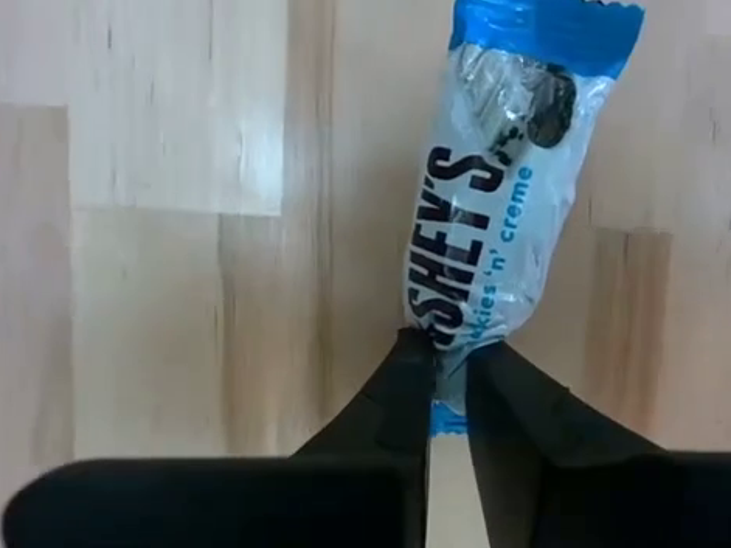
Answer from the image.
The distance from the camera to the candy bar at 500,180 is 3 inches.
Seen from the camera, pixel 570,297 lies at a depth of 4 inches.
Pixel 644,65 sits 4 inches from the camera.
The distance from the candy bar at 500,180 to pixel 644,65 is 2 inches.
